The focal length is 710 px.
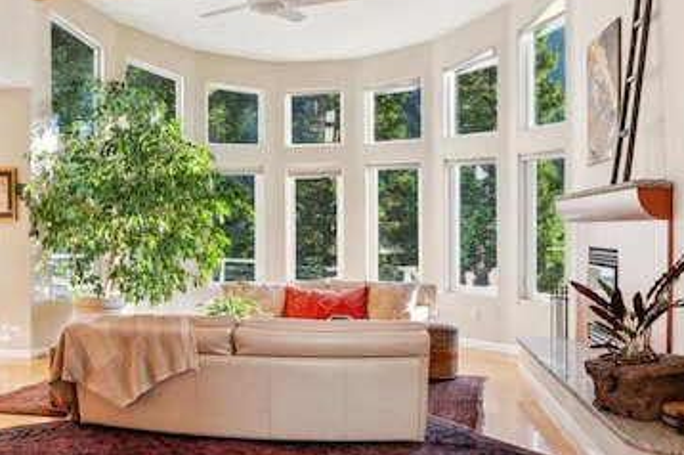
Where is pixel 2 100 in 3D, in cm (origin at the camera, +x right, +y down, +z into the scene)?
(-326, -122, 655)

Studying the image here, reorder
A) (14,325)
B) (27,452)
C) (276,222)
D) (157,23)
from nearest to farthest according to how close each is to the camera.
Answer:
(27,452), (14,325), (157,23), (276,222)

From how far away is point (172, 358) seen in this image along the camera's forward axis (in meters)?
4.09

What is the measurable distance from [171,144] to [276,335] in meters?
3.35

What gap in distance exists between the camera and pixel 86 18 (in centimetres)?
751

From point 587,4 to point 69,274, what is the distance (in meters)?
5.20

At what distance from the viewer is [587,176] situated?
588 centimetres

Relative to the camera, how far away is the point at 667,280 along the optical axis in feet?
12.2

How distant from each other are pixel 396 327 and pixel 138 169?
11.2 ft

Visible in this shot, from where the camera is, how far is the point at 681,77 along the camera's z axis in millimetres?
4027

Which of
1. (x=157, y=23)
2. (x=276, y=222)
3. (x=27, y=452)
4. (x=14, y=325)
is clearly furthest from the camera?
(x=276, y=222)

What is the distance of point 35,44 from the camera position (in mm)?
6611

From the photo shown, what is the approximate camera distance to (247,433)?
414 cm

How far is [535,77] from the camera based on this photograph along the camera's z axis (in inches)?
290

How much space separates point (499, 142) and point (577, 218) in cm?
260

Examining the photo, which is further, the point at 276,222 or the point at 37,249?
the point at 276,222

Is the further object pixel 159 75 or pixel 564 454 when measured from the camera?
pixel 159 75

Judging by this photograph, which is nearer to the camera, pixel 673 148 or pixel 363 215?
pixel 673 148

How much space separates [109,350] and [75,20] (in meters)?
4.54

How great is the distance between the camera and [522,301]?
7372mm

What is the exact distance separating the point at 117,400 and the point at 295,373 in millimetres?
1108

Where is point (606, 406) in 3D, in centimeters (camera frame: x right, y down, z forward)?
(137, 93, 381)

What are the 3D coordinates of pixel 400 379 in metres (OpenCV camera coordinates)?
(0.33, 0.88, 4.12)
